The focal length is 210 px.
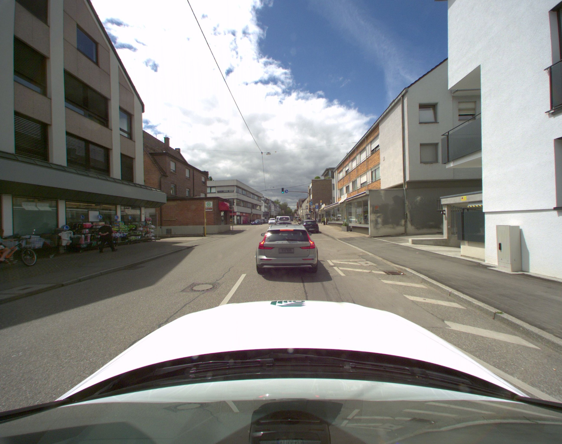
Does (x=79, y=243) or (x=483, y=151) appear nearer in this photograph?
(x=483, y=151)

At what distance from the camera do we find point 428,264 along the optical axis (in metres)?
6.66

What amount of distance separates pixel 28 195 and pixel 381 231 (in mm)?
18533

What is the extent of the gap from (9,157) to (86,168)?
13.7 ft

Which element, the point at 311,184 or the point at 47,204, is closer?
the point at 47,204

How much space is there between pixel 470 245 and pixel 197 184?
34798 millimetres

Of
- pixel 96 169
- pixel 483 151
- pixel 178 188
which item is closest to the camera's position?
pixel 483 151

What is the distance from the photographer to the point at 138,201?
551 inches

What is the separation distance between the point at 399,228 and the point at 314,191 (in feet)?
127

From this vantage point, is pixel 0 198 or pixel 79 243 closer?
pixel 0 198

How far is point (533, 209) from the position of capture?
5.23 m

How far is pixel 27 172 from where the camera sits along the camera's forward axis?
26.0ft

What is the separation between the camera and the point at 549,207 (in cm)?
487

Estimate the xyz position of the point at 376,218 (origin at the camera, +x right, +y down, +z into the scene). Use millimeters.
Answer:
(6590, -143, 15162)

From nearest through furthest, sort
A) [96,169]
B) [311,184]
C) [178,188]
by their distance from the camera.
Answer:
[96,169]
[178,188]
[311,184]

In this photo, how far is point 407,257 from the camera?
808 centimetres

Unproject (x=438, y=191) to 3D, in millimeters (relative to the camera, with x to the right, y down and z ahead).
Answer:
(11002, -2032, 15016)

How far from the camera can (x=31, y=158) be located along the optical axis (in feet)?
27.2

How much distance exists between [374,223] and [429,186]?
184 inches

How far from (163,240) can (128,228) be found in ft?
12.0

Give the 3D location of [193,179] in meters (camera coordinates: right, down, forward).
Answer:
(-14.30, -6.41, 32.92)

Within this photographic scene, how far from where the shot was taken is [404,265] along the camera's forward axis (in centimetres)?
686

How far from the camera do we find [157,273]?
677 cm
